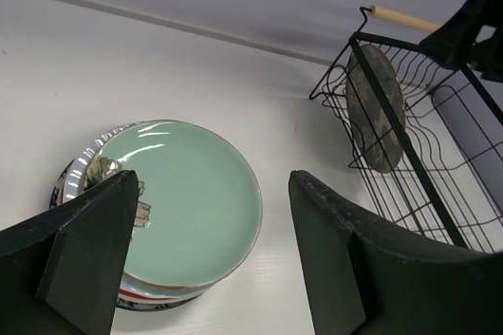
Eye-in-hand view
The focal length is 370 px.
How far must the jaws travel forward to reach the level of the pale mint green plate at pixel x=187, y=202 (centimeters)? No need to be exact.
About 12 cm.
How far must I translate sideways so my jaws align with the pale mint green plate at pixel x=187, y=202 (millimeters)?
38 mm to the left, roughly.
